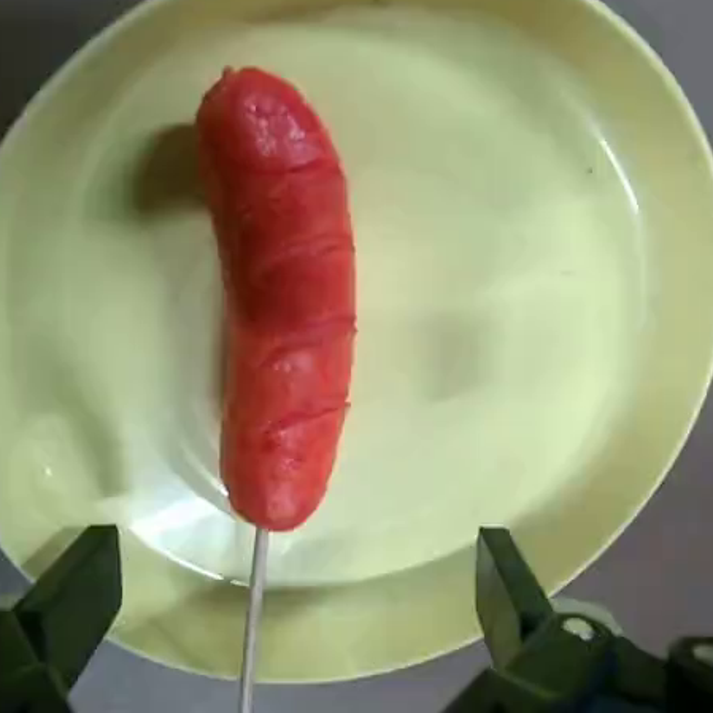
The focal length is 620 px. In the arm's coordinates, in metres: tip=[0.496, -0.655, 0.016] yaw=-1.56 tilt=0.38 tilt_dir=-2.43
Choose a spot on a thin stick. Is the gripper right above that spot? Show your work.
Thin stick: at (256, 618)
Where the gripper would land: (290, 498)
Error right in the picture ≈ -0.014 m
Error up in the picture ≈ -0.019 m
Picture right, in the arm's axes = (cos(yaw), sin(yaw)) = (cos(-1.56), sin(-1.56)) = (0.011, -1.000)
Picture up, in the arm's axes = (-sin(yaw), cos(yaw)) = (1.000, 0.011)
Move = error right × picture right + error up × picture up = -0.014 × (0.011, -1.000) + (-0.019) × (1.000, 0.011) = (-0.019, 0.014) m
New position = tip + move = (0.496, -0.655) + (-0.019, 0.014) = (0.477, -0.641) m
Distance to move = √((-0.019)² + 0.014²) = 0.024 m
Lined up (within 0.02 m)? 0.024 ≥ 0.02, so no
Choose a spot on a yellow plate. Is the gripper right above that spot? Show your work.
Yellow plate: at (491, 300)
Where the gripper would land: (290, 498)
Error right in the picture ≈ 0.055 m
Error up in the picture ≈ 0.053 m
Picture right, in the arm's axes = (cos(yaw), sin(yaw)) = (cos(-1.56), sin(-1.56)) = (0.011, -1.000)
Picture up, in the arm's axes = (-sin(yaw), cos(yaw)) = (1.000, 0.011)
Move = error right × picture right + error up × picture up = 0.055 × (0.011, -1.000) + 0.053 × (1.000, 0.011) = (0.054, -0.054) m
New position = tip + move = (0.496, -0.655) + (0.054, -0.054) = (0.550, -0.709) m
Distance to move = √(0.054² + (-0.054)²) = 0.076 m
Lined up (within 0.02 m)? 0.076 ≥ 0.02, so no
